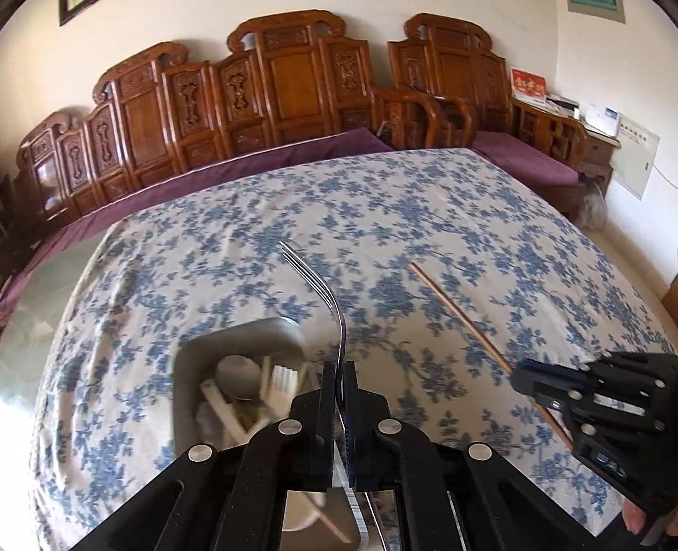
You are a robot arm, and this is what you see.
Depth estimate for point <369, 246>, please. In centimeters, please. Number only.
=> 40.0
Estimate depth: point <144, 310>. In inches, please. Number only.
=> 13.6
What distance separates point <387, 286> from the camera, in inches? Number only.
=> 13.5
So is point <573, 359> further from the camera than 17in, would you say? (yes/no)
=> no
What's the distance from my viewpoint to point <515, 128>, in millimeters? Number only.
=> 1222
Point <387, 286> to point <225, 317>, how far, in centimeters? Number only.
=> 19.7
